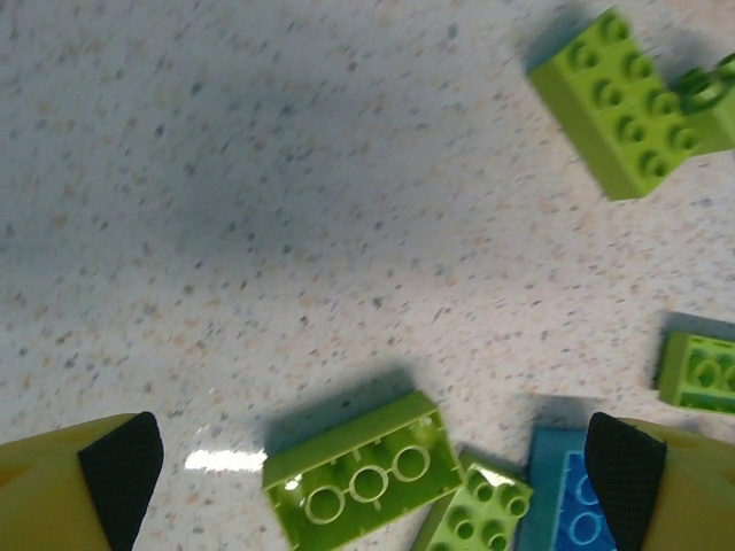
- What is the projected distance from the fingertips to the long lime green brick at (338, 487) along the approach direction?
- 1.3 in
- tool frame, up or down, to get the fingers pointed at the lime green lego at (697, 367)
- down
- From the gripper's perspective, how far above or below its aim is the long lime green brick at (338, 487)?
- down by 2.3 in
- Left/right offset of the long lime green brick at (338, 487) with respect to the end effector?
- left by 0.5 in
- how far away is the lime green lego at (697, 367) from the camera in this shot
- 7.4 in
